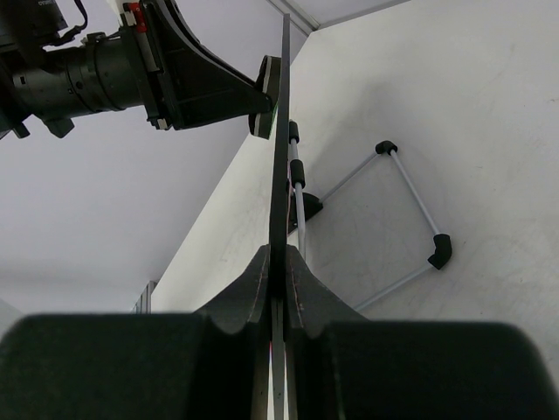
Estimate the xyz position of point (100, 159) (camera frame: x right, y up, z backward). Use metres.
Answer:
(-0.387, 0.118, -0.725)

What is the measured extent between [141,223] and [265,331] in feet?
2.618

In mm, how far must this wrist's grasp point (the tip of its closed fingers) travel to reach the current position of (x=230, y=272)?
379

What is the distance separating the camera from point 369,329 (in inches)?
1.26

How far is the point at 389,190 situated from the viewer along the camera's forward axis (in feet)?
1.036

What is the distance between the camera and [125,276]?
837 millimetres

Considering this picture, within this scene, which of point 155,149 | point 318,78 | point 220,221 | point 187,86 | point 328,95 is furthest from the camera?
point 155,149

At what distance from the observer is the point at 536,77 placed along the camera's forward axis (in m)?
0.245

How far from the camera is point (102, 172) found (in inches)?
28.97

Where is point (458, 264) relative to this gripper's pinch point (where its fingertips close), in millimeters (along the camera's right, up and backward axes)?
(122, -16, -80)

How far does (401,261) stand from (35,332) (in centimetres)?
26.6

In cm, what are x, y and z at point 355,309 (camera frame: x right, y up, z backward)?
(6.3, -7.8, -28.2)

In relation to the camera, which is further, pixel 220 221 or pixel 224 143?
pixel 224 143

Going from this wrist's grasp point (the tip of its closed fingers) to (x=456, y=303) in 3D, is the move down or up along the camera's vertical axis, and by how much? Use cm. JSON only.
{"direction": "down", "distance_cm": 3.9}

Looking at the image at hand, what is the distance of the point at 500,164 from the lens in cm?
23.7

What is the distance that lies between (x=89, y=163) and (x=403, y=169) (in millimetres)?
665

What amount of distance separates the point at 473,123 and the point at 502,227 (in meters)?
0.100

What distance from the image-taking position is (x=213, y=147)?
794mm

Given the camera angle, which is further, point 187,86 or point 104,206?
point 104,206

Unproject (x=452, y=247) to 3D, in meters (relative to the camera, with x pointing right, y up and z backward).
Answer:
(0.121, -0.023, -0.238)

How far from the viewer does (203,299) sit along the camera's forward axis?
54.6cm

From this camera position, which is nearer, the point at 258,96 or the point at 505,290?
the point at 505,290

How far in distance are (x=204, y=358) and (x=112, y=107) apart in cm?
31.8

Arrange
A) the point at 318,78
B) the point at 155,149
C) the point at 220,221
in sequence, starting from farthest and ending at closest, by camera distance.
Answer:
the point at 155,149 > the point at 220,221 > the point at 318,78

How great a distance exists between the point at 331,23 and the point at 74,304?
2.840 ft

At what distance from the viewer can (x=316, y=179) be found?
432mm

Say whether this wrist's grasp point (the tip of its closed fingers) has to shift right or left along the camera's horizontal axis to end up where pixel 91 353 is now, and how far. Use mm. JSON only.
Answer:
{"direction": "left", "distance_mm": 16}
